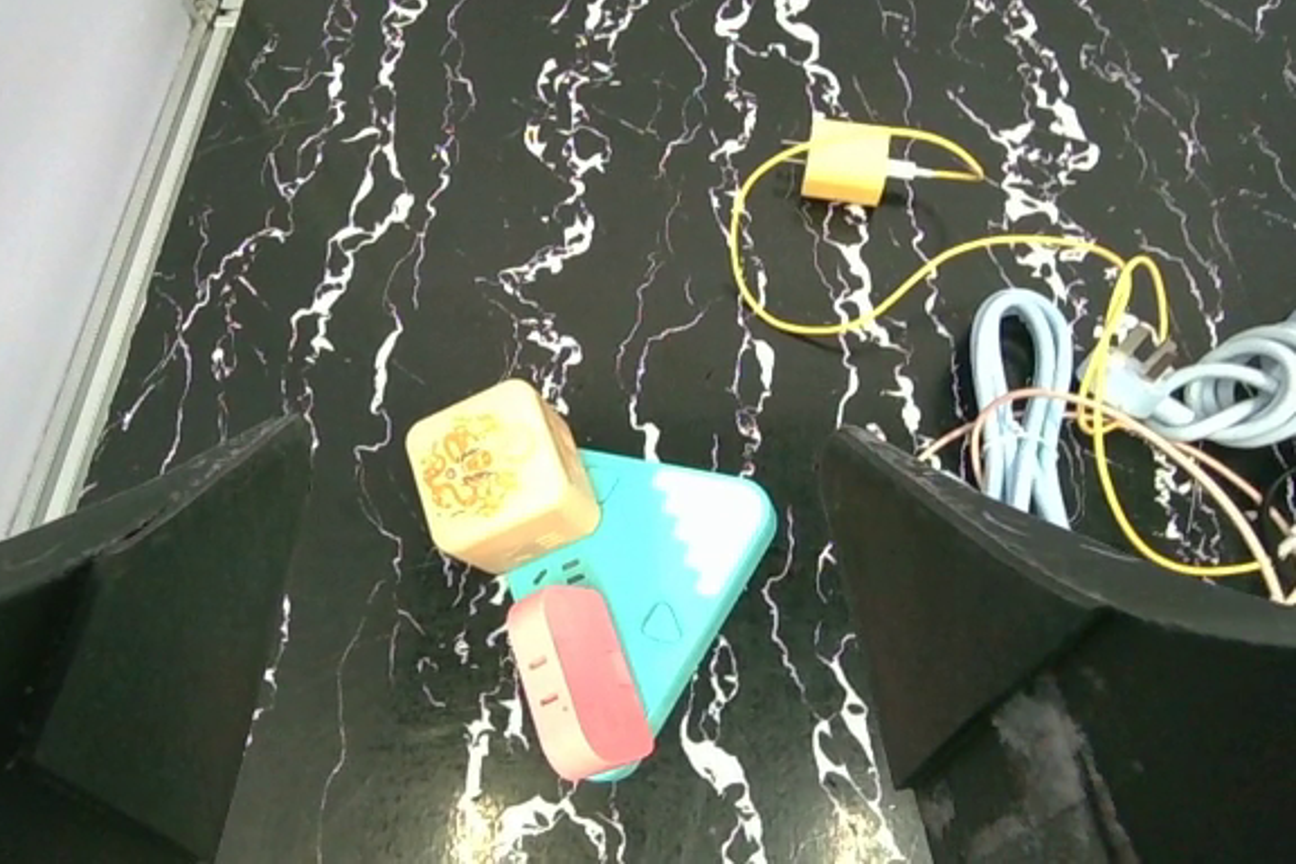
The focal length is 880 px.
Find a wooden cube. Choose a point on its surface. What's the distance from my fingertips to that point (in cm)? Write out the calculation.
Where the fingertips would meet: pixel (567, 446), depth ≈ 14.9 cm
Wooden cube: pixel (502, 471), depth ≈ 33.3 cm
Forward = object depth - fingertip depth = 33.3 - 14.9 = 18.4 cm
Right of the fingertips ≈ -2.7 cm
Down from the fingertips ≈ 3.3 cm
Distance = √(forward² + right² + down²) = √(18.4² + (-2.7)² + 3.3²) = 18.9 cm
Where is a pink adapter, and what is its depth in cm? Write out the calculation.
Position in the image: (577, 682)
Edge pixels: (545, 587), (606, 771)
Size in pixels = √((606 - 545)² + (771 - 587)²) = 194 px
True size ≈ 6.4 cm
Depth = focal length · true size / size in pixels = 880 · 6.4 / 194 = 29.0 cm
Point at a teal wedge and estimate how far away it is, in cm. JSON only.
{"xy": [709, 525], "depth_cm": 36.3}
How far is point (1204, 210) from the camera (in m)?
0.469
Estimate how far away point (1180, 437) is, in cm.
39.5
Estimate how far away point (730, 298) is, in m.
0.467
